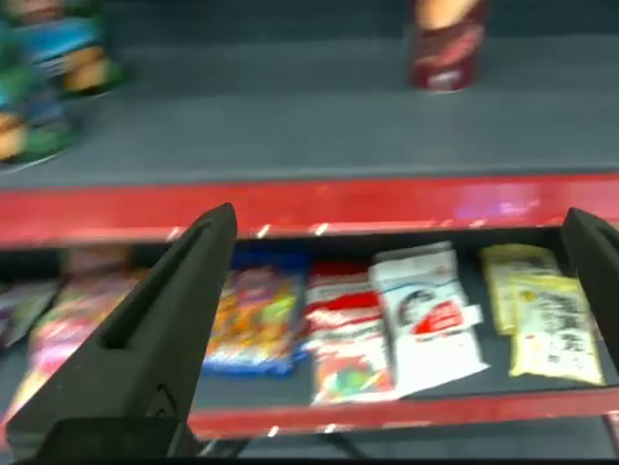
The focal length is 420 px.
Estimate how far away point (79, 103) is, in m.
0.429
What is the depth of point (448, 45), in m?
0.397
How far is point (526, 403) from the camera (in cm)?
65.8
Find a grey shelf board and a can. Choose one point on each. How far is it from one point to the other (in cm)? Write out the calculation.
Grey shelf board: pixel (605, 102), depth: about 41.6 cm
Can: pixel (450, 27), depth: about 38.4 cm
Gap in the image plane: about 17.0 cm
Depth gap = 41.6 - 38.4 = 3.2 cm
Total distance = sqrt(gap in the image plane^2 + depth gap^2) = sqrt(17.0^2 + 3.2^2) = 17.3 cm
